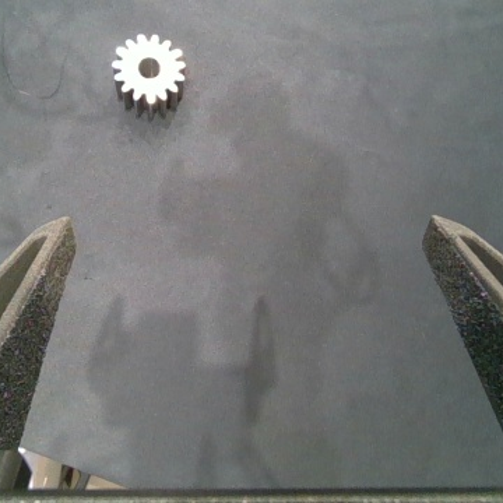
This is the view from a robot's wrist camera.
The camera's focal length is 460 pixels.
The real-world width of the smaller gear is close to 4.8 centimeters.
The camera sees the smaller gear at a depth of 33.0 centimeters.
